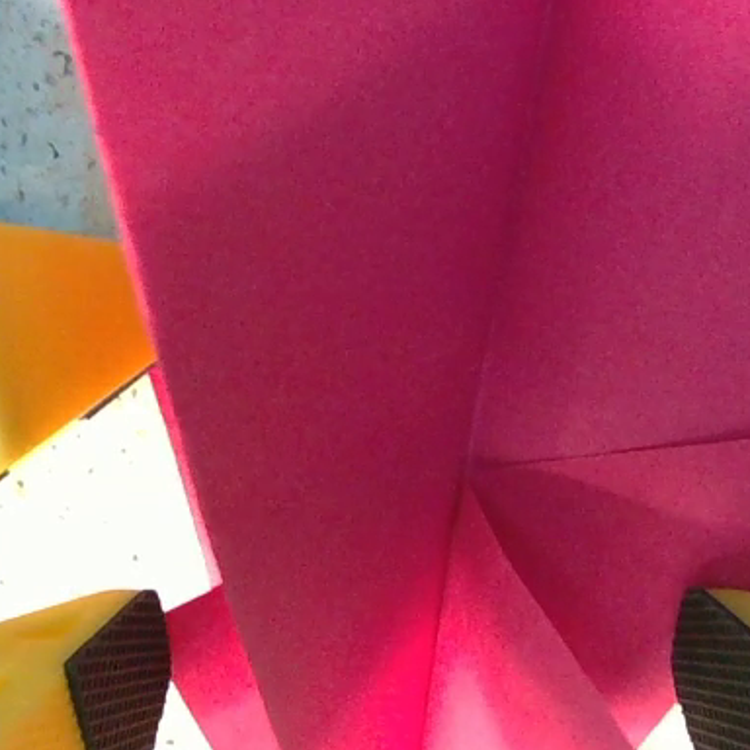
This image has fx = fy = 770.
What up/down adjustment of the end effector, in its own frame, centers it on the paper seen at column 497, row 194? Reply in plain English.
Measured in the wrist cam image, the paper's vertical distance from the end effector's aim line is 49 mm up.
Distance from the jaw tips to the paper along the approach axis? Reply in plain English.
Along the tool axis, the paper sits beyond the tool tip by 19 mm.
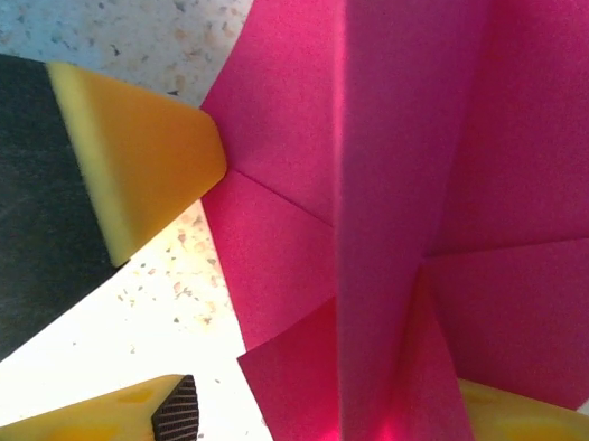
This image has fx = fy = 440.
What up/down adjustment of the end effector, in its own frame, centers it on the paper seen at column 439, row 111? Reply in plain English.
Measured in the wrist cam image, the paper seen at column 439, row 111's vertical distance from the end effector's aim line is 57 mm up.
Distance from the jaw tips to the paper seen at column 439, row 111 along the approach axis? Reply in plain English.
Along the tool axis, the paper seen at column 439, row 111 sits beyond the tool tip by 13 mm.
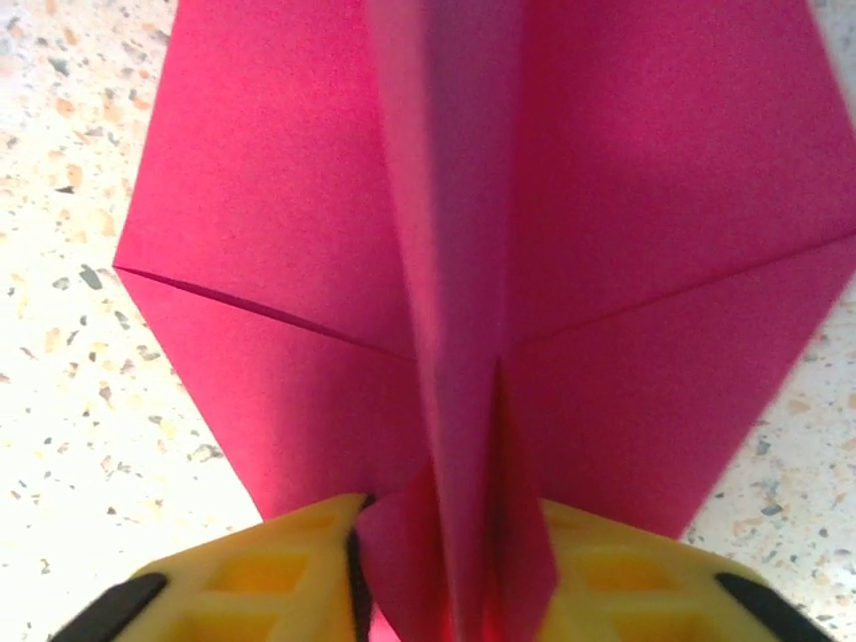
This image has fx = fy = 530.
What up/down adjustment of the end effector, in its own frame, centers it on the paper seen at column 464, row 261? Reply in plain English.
Measured in the wrist cam image, the paper's vertical distance from the end effector's aim line is 43 mm up.
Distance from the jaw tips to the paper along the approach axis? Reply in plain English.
Along the tool axis, the paper sits beyond the tool tip by 16 mm.
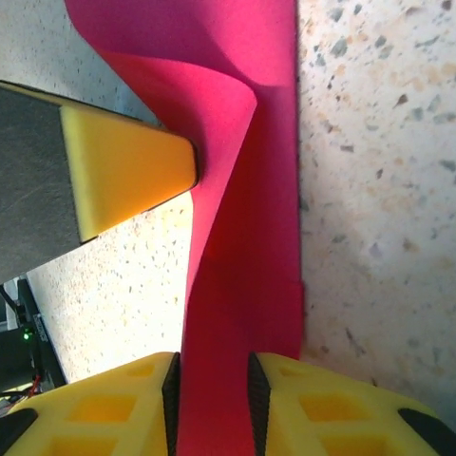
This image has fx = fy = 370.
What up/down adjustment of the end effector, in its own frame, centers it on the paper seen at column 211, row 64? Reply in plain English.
Measured in the wrist cam image, the paper's vertical distance from the end effector's aim line is 68 mm up.
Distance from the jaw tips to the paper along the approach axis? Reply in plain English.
Along the tool axis, the paper sits beyond the tool tip by 49 mm.
